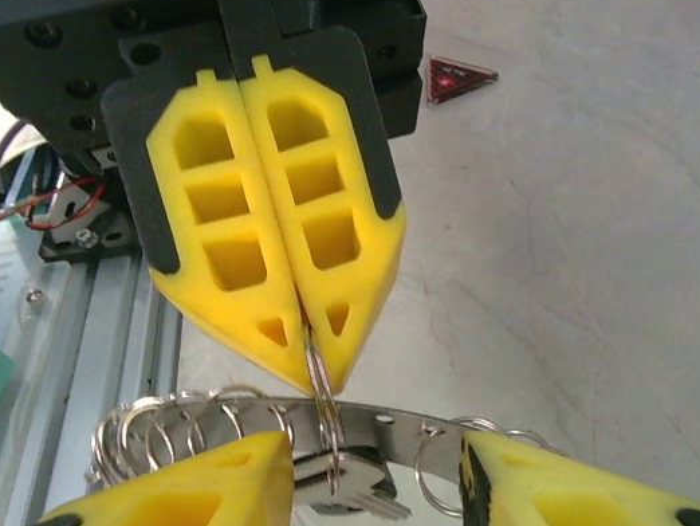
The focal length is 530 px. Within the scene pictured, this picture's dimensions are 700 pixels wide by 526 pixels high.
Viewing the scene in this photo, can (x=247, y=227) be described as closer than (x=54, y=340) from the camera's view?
Yes

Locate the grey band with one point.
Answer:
(408,426)

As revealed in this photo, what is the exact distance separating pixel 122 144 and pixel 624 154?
37.0 centimetres

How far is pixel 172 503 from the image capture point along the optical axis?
73 millimetres

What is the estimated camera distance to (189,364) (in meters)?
0.305

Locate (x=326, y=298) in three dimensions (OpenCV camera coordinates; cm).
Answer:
(-0.4, 0.7, 10.1)

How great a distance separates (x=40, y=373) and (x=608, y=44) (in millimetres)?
513

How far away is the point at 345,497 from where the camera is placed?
0.375 feet

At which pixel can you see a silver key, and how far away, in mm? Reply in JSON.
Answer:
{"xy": [354, 482], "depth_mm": 111}

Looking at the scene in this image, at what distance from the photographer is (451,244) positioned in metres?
0.340

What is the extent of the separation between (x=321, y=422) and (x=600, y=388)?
0.216m

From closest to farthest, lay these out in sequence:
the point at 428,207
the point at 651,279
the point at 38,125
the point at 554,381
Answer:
the point at 38,125 < the point at 554,381 < the point at 651,279 < the point at 428,207

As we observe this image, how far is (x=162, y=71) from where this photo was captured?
10.6cm

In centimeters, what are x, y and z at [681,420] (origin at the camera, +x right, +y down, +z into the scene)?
(16.5, 7.8, 25.5)

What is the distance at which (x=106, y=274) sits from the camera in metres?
0.355

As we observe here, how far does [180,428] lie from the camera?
115 mm

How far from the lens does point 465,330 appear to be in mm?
300

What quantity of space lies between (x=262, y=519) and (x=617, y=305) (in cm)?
27.9

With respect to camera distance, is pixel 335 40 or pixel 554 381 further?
pixel 554 381
